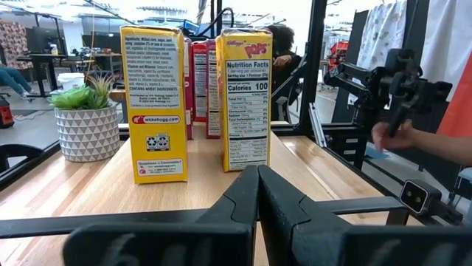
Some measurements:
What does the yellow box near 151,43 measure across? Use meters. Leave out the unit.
0.041

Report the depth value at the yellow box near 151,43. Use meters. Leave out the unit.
0.167

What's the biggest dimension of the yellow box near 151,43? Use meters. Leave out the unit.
0.122

